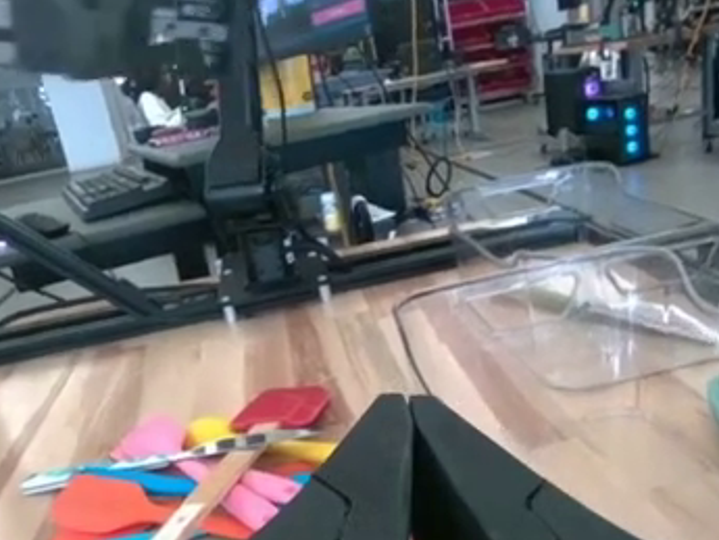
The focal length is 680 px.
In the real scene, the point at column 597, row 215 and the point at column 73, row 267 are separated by 59.6cm, point to point.
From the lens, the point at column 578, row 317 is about 59.5cm away.
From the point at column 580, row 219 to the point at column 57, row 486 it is 61.6cm.
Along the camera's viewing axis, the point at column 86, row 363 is 69.8cm out.
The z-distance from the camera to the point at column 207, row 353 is 66.5cm.
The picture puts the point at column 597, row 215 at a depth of 78.7cm.
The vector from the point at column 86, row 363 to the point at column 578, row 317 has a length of 49.1cm.
